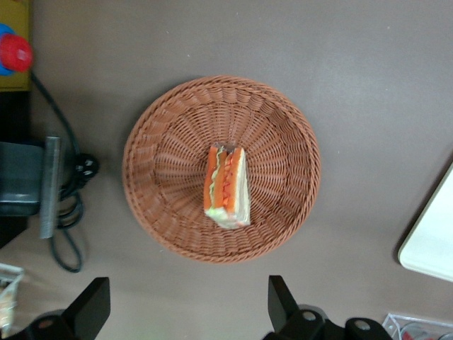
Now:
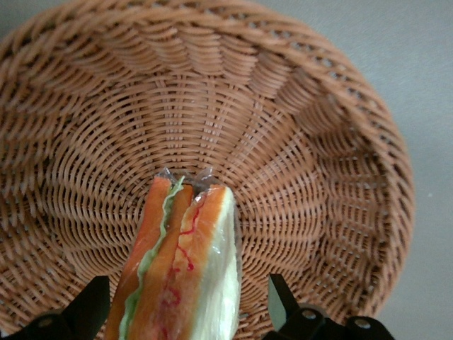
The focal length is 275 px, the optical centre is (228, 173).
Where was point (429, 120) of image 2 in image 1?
[330, 116]
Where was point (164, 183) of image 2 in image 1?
[215, 149]
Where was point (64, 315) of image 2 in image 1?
on the gripper
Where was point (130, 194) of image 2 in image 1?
[197, 157]
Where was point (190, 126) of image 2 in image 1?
[224, 124]
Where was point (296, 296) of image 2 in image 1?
[277, 206]
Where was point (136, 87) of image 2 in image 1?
[200, 109]
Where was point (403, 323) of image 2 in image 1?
[339, 227]
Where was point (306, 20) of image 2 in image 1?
[270, 77]
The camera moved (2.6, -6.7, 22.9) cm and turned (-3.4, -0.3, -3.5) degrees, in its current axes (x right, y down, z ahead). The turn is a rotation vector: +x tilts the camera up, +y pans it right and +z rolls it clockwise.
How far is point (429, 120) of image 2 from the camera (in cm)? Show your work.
Match in image 1: (330, 116)
Lens distortion: small
Corrected for the turn = (330, 116) rotated by (3.4, 0.3, 3.5) degrees = (337, 105)
Shift in x = 337 − 429 = -92 px
Pixels from centre = 337 − 228 = 109 px
Depth = (focal length × move right − pixels from centre × move ahead) / shift = (275 × 2.6 − 109 × 22.9) / (-92) = (715 − 2496.1) / (-92) = -1781.1 / (-92) = 19.4 cm
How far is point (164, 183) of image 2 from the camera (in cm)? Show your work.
Match in image 1: (215, 149)
Lens distortion: small
Corrected for the turn = (215, 149) rotated by (3.4, 0.3, 3.5) degrees = (218, 132)
Shift in x = 218 − 164 = 54 px
Pixels from centre = 218 − 228 = -10 px
Depth = (focal length × move right − pixels from centre × move ahead) / shift = (275 × 2.6 − (-10) × 22.9) / 54 = (715 − (-229)) / 54 = 944 / 54 = 17.5 cm
